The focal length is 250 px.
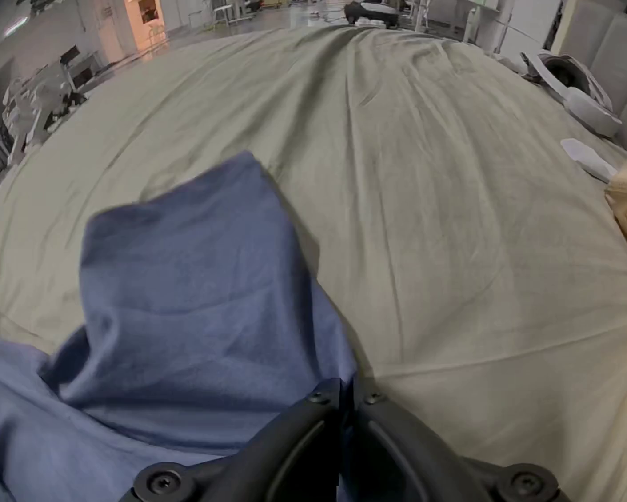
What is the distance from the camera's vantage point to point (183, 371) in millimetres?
110

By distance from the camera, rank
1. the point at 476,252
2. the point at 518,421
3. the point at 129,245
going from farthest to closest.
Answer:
1. the point at 129,245
2. the point at 476,252
3. the point at 518,421

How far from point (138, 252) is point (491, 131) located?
32.3 cm

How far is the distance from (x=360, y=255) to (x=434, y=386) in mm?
75

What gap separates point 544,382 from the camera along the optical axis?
0.083 m

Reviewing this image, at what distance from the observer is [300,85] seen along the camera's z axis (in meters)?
0.246

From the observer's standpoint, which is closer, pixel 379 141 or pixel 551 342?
pixel 551 342

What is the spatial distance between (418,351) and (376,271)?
0.148ft

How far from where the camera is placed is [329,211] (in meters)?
0.147

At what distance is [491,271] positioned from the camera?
0.120 metres

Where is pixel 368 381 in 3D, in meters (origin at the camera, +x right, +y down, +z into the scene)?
(0.023, 0.056, 0.096)

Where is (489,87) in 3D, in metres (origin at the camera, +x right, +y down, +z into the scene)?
(0.248, -0.255, 0.265)

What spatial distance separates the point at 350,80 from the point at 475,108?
0.146m

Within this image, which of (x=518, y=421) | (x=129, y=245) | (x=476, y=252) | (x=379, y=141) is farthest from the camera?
(x=379, y=141)

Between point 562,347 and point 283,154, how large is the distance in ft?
0.747

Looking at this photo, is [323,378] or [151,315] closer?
[323,378]

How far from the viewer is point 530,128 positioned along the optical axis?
0.207 metres

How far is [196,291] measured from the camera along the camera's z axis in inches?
5.24

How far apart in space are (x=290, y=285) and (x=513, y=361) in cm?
12.3

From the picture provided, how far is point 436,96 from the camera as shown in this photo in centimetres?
23.0

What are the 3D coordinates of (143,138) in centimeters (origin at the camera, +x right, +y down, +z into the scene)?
(-18.9, -12.6, 22.5)

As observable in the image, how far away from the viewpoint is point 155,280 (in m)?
0.138

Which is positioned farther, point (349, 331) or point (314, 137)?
point (314, 137)
